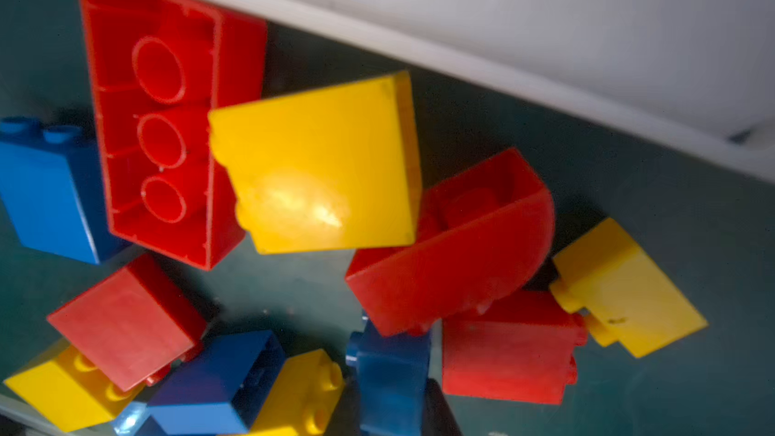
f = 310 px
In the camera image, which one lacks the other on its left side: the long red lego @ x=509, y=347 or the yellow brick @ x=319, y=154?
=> The yellow brick
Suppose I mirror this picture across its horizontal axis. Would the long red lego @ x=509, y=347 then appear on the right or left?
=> Right
